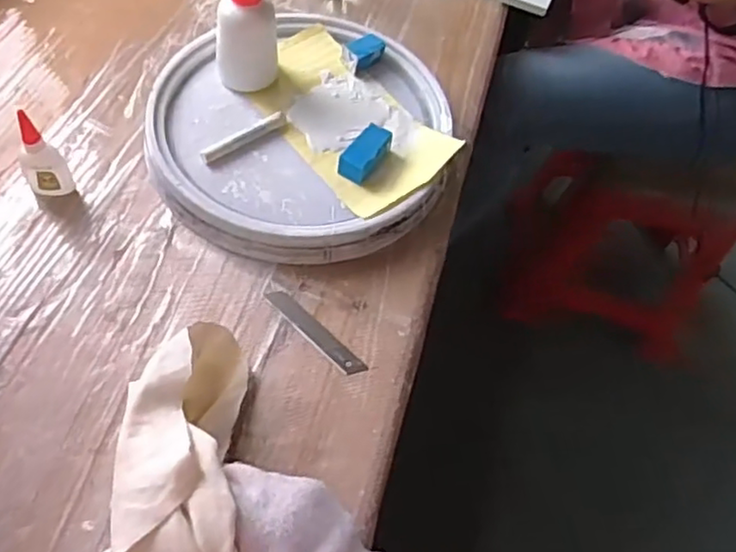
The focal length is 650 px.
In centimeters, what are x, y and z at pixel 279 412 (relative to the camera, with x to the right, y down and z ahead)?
(-6.9, 10.1, 51.0)

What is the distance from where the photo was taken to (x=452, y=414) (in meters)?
1.40

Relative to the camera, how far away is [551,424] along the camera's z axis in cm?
138.1

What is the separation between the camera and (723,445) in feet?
4.78

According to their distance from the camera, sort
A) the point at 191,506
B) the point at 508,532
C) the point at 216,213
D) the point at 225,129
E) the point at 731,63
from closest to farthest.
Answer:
1. the point at 191,506
2. the point at 216,213
3. the point at 225,129
4. the point at 731,63
5. the point at 508,532

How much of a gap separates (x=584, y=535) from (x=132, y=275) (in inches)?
42.14

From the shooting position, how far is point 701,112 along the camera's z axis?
2.886ft

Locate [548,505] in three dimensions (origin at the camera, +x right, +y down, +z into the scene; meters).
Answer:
(0.334, 0.421, 1.340)

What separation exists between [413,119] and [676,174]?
0.54 meters

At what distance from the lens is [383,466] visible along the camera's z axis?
0.50m

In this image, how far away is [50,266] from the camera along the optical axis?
542 mm

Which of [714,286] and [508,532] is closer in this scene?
[508,532]

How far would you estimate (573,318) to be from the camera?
140.7 centimetres

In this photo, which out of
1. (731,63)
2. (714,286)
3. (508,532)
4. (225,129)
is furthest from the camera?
(714,286)

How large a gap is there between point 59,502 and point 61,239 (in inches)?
8.66

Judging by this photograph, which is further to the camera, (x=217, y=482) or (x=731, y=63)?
(x=731, y=63)

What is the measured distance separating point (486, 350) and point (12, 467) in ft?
3.50

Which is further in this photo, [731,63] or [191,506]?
[731,63]

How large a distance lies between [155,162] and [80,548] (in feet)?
1.01

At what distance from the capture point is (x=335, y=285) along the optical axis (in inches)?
22.39

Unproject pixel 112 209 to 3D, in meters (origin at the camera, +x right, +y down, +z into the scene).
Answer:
(-0.236, -0.062, 0.579)

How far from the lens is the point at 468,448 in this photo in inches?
54.39

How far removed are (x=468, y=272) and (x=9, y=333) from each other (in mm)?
1018
